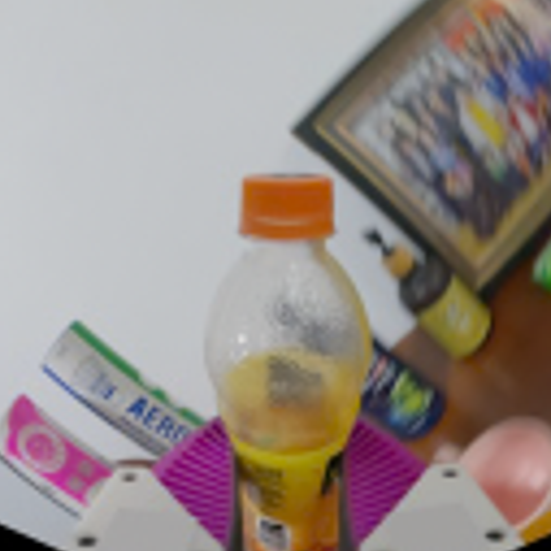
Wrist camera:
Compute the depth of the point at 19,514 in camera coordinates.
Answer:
1126 millimeters
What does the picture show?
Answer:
A gripper with purple ribbed fingers holds a partly filled drink bottle, with a framed group photo and various containers behind it.
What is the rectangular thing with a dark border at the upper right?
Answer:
It is a framed picture of a group of people.
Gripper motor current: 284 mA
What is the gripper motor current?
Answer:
284 mA
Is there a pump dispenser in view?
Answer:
Yes, there is one.
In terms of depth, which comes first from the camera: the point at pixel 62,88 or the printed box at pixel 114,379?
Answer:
The printed box
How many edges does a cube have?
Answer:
A cube has 12 edges.
